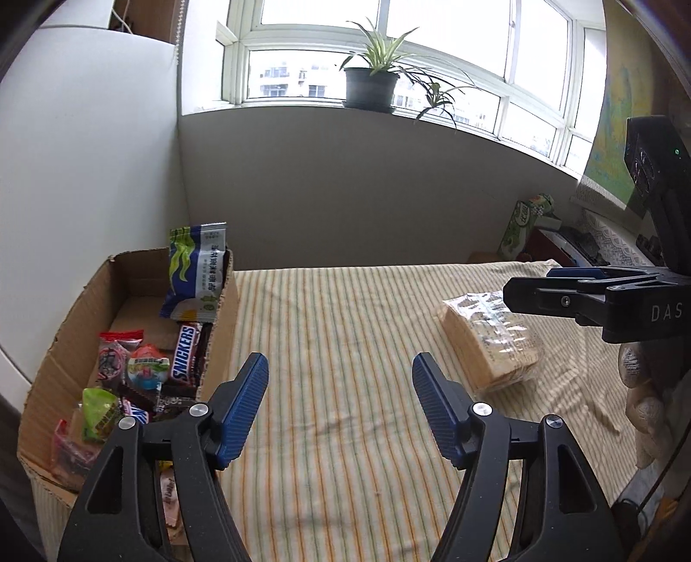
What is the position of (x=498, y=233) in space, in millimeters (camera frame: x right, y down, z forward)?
(609, -210, 887)

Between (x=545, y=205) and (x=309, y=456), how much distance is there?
1022 mm

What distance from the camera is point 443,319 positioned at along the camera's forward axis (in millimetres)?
280

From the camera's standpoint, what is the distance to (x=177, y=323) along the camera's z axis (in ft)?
0.70

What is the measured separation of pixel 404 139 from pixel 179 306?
0.67 meters

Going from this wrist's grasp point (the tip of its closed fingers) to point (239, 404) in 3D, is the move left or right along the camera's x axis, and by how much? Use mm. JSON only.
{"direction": "left", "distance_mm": 34}

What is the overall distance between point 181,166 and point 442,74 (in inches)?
56.48

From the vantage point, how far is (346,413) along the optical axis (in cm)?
19.6

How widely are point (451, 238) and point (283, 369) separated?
0.81m

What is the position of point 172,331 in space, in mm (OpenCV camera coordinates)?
(-168, 44, 225)

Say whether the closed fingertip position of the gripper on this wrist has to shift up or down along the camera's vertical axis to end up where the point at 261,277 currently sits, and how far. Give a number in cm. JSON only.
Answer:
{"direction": "up", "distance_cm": 4.6}

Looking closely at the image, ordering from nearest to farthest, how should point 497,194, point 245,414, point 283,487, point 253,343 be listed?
point 245,414, point 283,487, point 253,343, point 497,194

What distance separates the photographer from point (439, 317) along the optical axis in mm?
289

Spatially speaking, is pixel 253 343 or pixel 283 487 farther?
pixel 253 343

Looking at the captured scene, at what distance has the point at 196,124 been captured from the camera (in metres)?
0.50

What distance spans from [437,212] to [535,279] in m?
0.76

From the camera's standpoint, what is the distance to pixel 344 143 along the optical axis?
61.0cm

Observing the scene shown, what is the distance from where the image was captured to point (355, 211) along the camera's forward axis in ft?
2.44

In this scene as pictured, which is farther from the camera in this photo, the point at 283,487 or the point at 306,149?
the point at 306,149

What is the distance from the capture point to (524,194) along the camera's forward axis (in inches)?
31.01

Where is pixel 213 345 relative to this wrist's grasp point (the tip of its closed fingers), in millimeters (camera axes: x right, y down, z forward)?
(-86, 4, 31)

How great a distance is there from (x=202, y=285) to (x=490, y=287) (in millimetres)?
365

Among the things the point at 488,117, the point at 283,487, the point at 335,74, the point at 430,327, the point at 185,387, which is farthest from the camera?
the point at 488,117

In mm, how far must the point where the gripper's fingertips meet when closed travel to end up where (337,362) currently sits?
108

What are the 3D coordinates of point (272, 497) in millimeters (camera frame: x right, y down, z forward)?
(-46, 142, 134)

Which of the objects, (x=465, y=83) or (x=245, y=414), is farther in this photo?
(x=465, y=83)

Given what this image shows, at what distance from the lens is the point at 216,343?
6.66 inches
